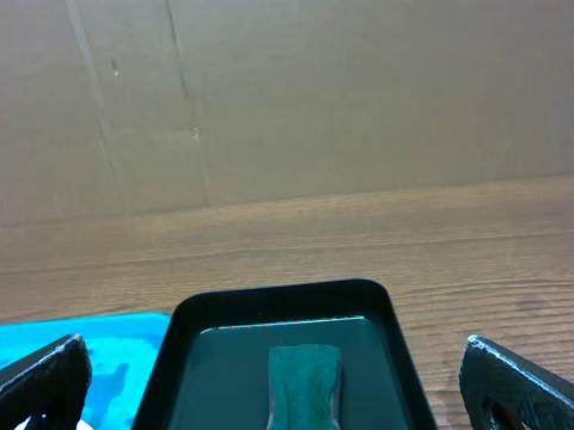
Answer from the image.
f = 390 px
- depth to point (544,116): 58.1 centimeters
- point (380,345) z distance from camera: 32.5 centimeters
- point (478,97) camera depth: 57.0 centimeters
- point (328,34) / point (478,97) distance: 23.8 centimeters
